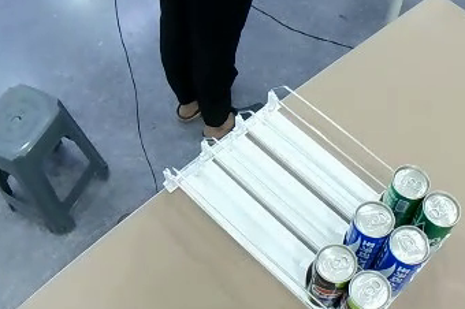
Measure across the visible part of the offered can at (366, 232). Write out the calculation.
Real size ~ 4.6 cm
Endpoints: (351, 224), (383, 242)
Size in pixels = sqrt((383 - 351)**2 + (242 - 224)**2) = 37 px
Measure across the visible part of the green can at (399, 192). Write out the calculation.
Real size ~ 4.4 cm
Endpoints: (388, 187), (418, 203)
Size in pixels = sqrt((418 - 388)**2 + (203 - 187)**2) = 34 px
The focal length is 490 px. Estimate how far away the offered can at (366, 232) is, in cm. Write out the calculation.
Distance = focal length * real size / size in pixels = 490 * 4.6 / 37 = 60.9 cm
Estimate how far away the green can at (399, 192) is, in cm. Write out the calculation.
Distance = focal length * real size / size in pixels = 490 * 4.4 / 34 = 63.4 cm
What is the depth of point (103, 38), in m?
2.116
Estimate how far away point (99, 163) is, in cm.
169.3
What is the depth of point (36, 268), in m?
1.572
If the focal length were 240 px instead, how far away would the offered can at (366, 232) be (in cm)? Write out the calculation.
Distance = focal length * real size / size in pixels = 240 * 4.6 / 37 = 29.8 cm
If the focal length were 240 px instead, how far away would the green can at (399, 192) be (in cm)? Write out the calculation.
Distance = focal length * real size / size in pixels = 240 * 4.4 / 34 = 31.1 cm
